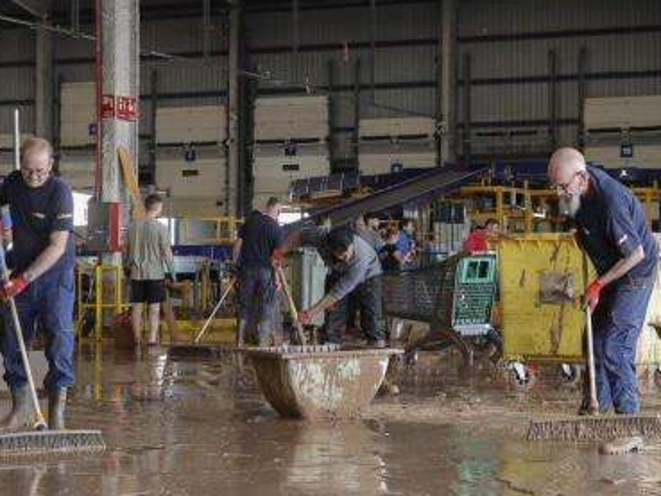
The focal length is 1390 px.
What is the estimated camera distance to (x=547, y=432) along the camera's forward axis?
773 cm

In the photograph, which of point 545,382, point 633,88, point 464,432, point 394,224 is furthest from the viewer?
point 633,88

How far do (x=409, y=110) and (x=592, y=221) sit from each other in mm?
25684

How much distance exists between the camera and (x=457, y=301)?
37.2 ft

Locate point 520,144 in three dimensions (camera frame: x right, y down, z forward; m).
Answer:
(4.44, -2.43, 32.39)

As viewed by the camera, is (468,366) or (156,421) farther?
(468,366)

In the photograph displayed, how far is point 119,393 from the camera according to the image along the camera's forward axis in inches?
441

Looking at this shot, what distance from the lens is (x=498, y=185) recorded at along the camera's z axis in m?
21.8

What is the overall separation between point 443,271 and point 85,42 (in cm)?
2607

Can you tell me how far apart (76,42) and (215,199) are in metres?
5.82

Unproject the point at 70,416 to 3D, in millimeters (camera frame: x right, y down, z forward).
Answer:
(-1752, 1137, 9552)

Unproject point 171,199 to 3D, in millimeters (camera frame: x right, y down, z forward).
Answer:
(-3971, -1209, 35018)

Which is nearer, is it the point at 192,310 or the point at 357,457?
the point at 357,457

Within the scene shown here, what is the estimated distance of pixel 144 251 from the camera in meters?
16.2

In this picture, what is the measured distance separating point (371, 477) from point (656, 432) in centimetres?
195

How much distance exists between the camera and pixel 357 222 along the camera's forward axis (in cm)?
1808

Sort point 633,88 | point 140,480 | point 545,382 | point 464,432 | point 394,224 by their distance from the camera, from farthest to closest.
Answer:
1. point 633,88
2. point 394,224
3. point 545,382
4. point 464,432
5. point 140,480

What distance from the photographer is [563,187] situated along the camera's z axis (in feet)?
25.9

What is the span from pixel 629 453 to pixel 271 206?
7.29 m

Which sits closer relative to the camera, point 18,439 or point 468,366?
point 18,439

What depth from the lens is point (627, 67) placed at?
31.6m

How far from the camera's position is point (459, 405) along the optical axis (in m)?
10.0

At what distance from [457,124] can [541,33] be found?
2913 mm
